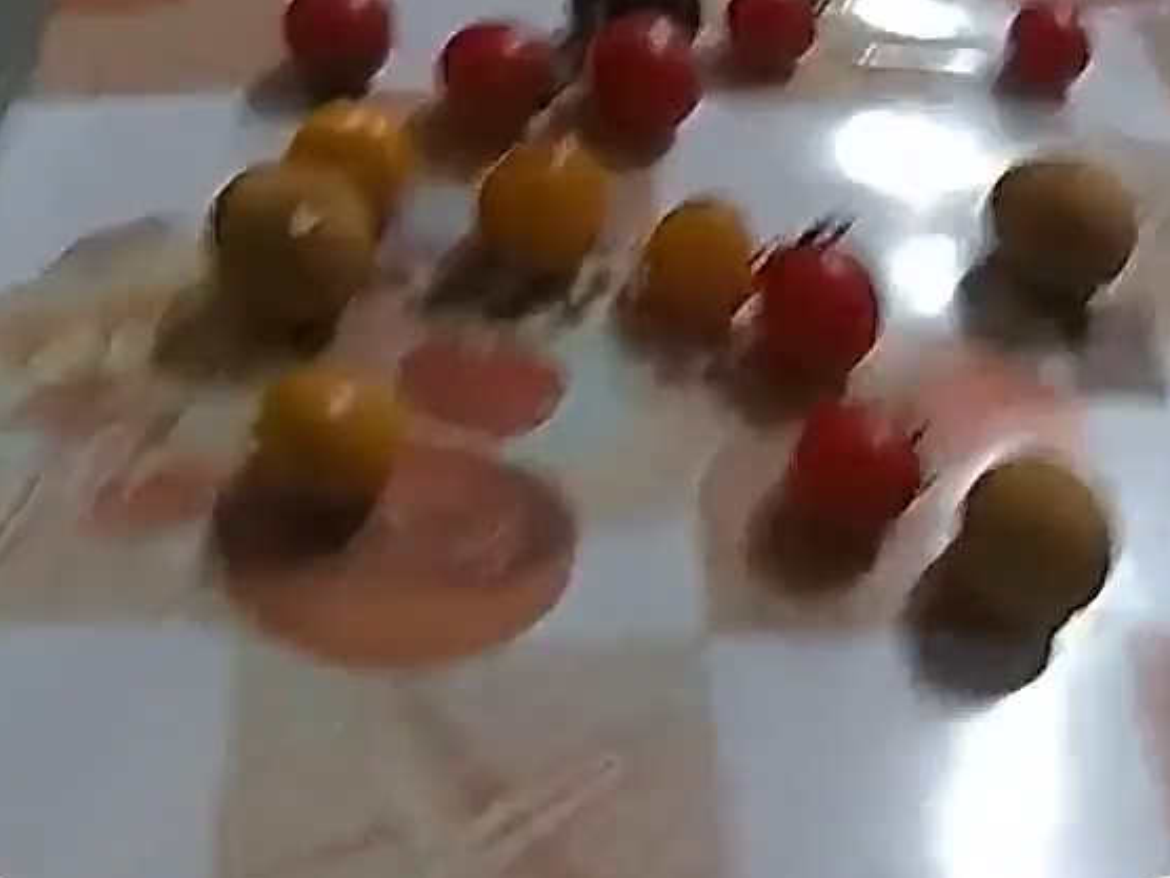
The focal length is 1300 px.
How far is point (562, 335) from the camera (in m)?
0.211
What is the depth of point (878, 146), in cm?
24.8
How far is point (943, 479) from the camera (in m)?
0.199
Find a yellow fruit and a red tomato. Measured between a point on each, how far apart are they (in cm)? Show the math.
Yellow fruit: pixel (333, 434), depth ≈ 17.4 cm
Red tomato: pixel (333, 26), depth ≈ 23.3 cm
Difference across the image ≈ 8.3 cm
Depth difference = 23.3 − 17.4 = 5.9 cm
Straight-line distance = √(difference across the image² + depth difference²) = √(8.3² + 5.9²) = 10.2 cm
